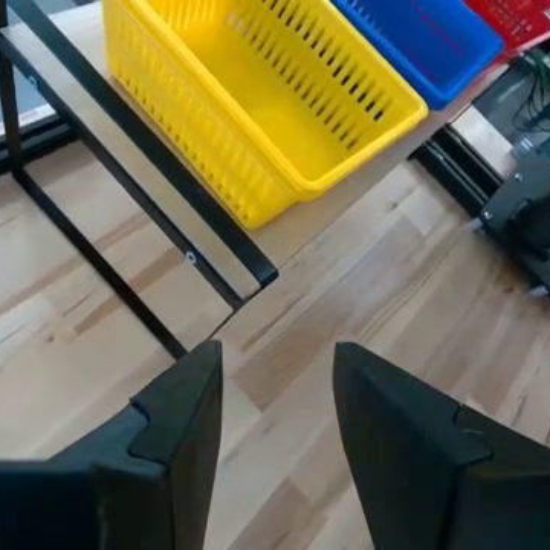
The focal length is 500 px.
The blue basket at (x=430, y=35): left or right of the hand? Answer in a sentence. Horizontally, the blue basket at (x=430, y=35) is offset from the gripper to the right.
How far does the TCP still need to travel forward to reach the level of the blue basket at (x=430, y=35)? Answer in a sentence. Along where the gripper points, the separation between its tips and the blue basket at (x=430, y=35) is 33.6 cm.
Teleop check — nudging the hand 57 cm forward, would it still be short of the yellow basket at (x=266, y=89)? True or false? false
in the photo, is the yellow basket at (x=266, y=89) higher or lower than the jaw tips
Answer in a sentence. In the photo, the yellow basket at (x=266, y=89) appears higher than the jaw tips.
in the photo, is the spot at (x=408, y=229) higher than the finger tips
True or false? True.
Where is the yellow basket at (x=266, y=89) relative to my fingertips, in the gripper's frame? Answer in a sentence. Measured from the fingertips in the end effector's frame, the yellow basket at (x=266, y=89) lies 0.4 cm right, 6.2 cm up and 23.7 cm forward.
